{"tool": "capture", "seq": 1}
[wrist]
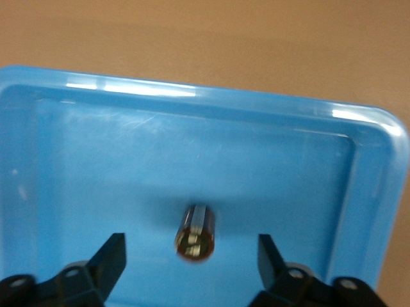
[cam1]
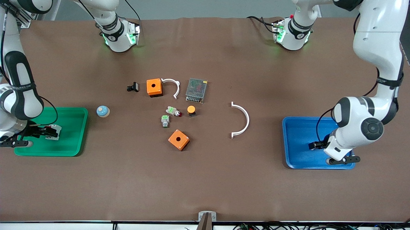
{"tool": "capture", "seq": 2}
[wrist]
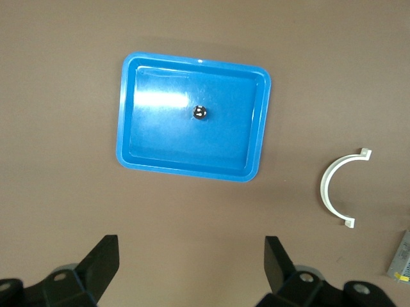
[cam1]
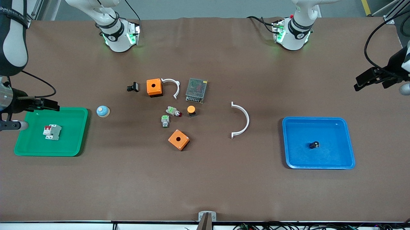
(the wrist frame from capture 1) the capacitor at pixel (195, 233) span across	2.7 cm.
